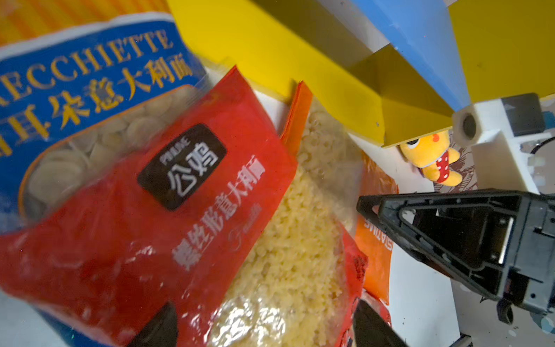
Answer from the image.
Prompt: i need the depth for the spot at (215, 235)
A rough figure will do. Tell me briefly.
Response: Roughly 13 cm from the viewpoint.

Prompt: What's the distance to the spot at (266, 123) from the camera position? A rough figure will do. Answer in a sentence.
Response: I'd estimate 18 cm.

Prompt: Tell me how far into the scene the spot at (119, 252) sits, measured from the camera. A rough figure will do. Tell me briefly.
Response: Depth: 10 cm.

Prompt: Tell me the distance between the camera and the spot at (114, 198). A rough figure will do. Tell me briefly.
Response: 11 cm.

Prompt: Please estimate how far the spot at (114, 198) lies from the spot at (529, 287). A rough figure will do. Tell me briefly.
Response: Looks like 24 cm.

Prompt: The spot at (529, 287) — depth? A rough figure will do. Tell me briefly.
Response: Somewhere near 15 cm.

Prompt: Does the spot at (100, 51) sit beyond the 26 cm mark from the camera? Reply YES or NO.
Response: NO

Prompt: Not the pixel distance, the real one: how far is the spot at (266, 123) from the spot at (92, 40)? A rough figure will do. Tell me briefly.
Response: 12 cm

